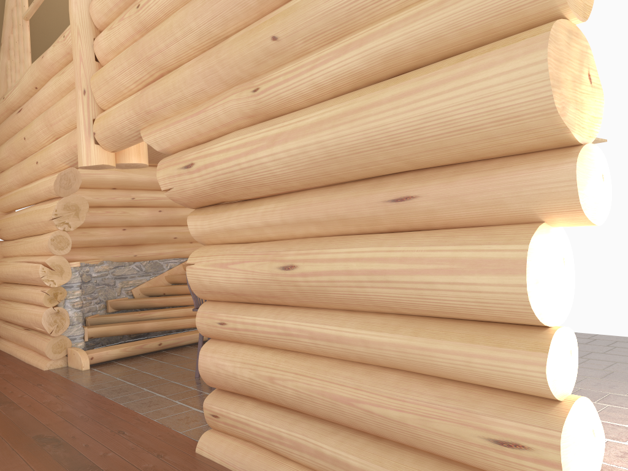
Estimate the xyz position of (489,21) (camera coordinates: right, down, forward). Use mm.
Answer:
(780, -953, 2424)

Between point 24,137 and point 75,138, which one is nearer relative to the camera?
point 75,138

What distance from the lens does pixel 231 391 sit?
13.7ft

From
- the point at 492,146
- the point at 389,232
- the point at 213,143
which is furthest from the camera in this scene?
the point at 213,143

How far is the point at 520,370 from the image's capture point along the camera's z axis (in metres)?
2.29

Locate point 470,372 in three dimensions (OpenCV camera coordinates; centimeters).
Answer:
(72, 63, 250)

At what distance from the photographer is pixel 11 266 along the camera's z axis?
8.81m

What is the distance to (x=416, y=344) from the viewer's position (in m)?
2.72

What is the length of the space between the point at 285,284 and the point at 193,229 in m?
1.41

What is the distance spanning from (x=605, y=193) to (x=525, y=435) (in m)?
1.09

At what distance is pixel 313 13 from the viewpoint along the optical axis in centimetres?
318

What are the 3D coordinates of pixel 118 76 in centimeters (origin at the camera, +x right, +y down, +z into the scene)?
(-196, -159, 546)

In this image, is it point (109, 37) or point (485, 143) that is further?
point (109, 37)

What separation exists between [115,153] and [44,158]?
1.78m

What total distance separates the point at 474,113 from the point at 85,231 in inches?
331

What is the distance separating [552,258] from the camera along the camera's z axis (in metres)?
2.38

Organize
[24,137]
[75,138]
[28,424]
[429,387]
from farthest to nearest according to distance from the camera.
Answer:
[24,137] > [75,138] > [28,424] > [429,387]

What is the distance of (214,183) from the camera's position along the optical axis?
4048 millimetres

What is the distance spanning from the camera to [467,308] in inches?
98.7

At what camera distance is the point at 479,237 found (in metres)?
2.49

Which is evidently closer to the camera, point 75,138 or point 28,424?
point 28,424

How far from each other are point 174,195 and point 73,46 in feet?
9.25

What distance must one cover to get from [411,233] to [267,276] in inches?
44.8
